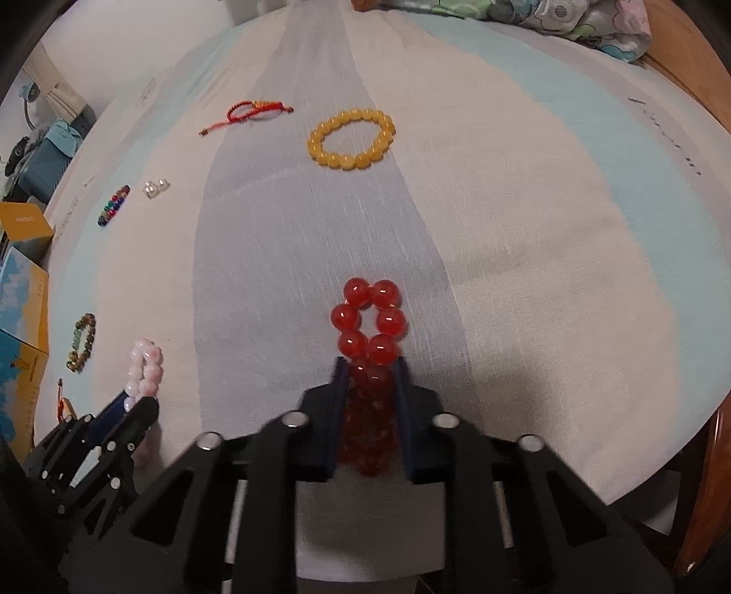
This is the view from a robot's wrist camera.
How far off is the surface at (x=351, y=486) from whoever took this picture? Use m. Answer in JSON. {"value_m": 0.104}
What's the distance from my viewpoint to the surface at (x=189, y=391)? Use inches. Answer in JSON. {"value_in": 5.1}
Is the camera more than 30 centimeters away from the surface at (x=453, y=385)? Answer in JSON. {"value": false}
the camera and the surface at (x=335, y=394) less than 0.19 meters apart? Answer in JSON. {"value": true}
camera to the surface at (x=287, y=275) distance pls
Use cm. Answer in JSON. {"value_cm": 14.7}
